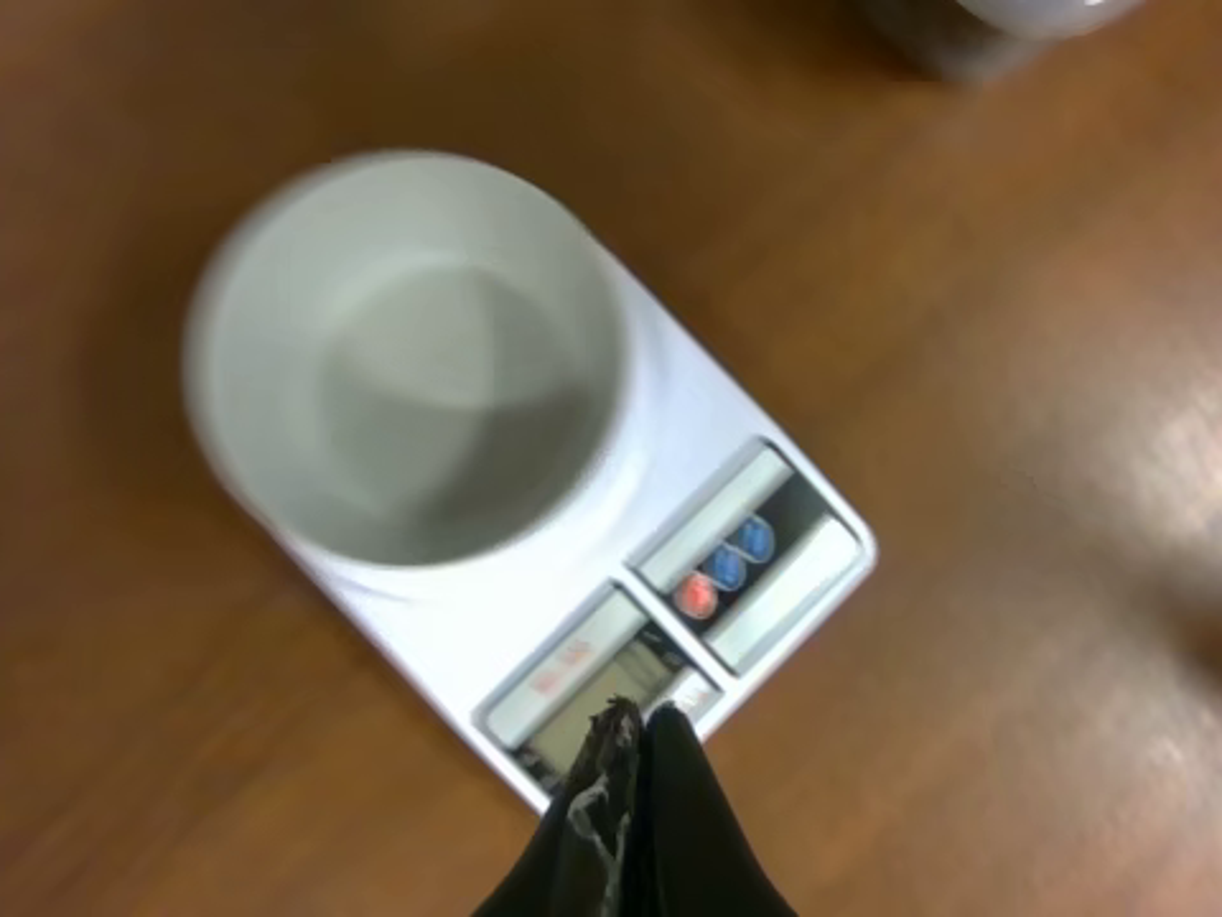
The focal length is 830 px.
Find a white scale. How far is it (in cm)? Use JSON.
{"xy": [716, 571], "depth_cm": 29.3}
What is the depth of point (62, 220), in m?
0.316
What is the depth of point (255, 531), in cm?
30.4
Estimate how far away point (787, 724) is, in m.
0.306
